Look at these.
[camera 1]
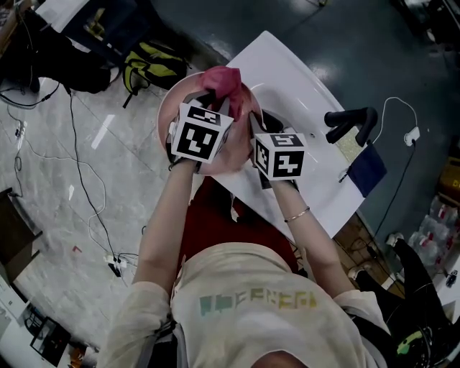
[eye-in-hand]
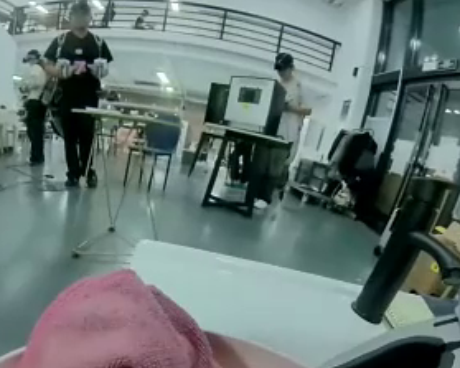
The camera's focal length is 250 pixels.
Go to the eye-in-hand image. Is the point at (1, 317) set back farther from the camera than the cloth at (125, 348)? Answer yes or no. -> Yes
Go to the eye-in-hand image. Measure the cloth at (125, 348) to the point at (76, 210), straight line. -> ~1857 millimetres
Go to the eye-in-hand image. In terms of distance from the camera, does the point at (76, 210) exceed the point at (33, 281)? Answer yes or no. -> Yes
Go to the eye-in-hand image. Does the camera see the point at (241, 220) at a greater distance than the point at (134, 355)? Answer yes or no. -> Yes
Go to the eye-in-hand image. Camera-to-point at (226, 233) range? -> ~1955 millimetres
